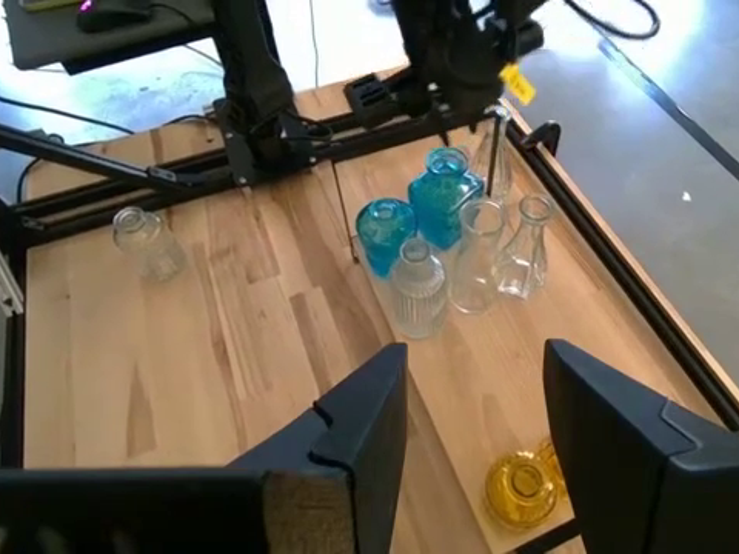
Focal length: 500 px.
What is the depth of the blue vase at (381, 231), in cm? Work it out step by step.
Physical size ≈ 7.0 cm
Edge pixels: (366, 255), (401, 202)
Size in pixels = sqrt((401 - 366)^2 + (255 - 202)^2) = 64 px
Depth = focal length * physical size / size in pixels = 500 * 7.0 / 64 = 54.7 cm
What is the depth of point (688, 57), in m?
2.427
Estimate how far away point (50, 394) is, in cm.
57.4
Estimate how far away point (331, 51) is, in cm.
244.8
